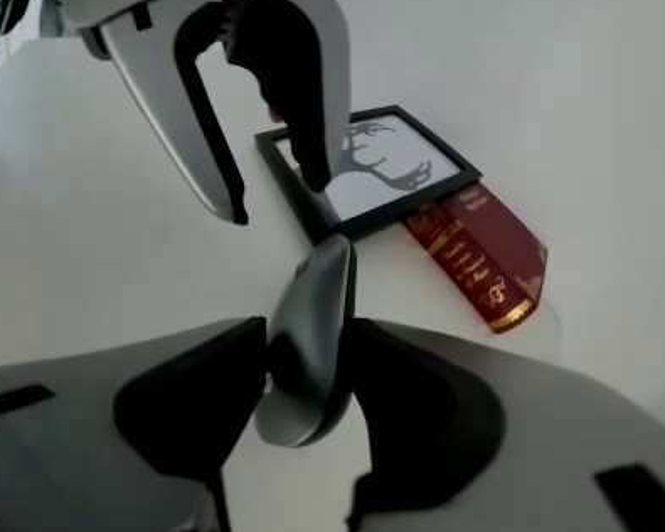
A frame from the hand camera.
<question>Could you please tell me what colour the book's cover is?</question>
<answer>Dark red with gold lettering</answer>
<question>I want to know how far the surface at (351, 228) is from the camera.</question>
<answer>190 mm.</answer>
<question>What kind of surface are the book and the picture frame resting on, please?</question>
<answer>A plain white surface</answer>
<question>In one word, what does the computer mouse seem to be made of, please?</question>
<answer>Plastic</answer>
